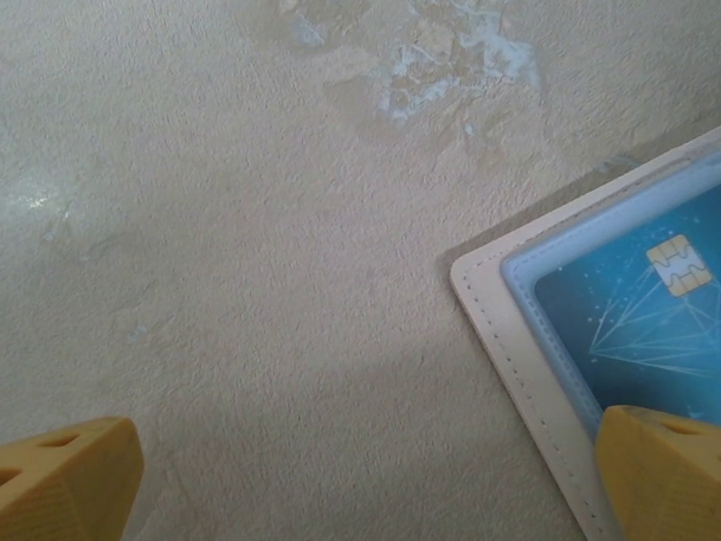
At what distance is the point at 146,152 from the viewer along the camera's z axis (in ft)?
0.39

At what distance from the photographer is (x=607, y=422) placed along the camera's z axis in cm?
9.0

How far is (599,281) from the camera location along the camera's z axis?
0.10 meters

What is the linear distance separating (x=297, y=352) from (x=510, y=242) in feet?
0.18

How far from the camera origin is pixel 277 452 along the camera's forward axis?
105 mm

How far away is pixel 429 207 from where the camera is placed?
11.2 centimetres

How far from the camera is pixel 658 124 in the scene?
0.367ft

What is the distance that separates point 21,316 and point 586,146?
0.482ft

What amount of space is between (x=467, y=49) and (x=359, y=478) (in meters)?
0.11

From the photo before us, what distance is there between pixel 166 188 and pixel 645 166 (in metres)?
0.12

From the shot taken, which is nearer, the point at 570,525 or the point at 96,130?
the point at 570,525

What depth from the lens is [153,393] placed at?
0.11m

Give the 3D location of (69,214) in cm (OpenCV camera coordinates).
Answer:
(-7.6, -1.4, 11.9)

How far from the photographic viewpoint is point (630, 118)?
0.11 metres

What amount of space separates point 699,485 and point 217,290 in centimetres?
9.9

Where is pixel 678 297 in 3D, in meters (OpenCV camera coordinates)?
(0.067, 0.006, 0.096)

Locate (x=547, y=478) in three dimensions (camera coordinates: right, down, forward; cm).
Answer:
(4.1, 4.5, 10.0)

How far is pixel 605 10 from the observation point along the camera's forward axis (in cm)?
11.8

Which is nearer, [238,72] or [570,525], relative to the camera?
[570,525]

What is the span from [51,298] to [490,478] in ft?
0.37
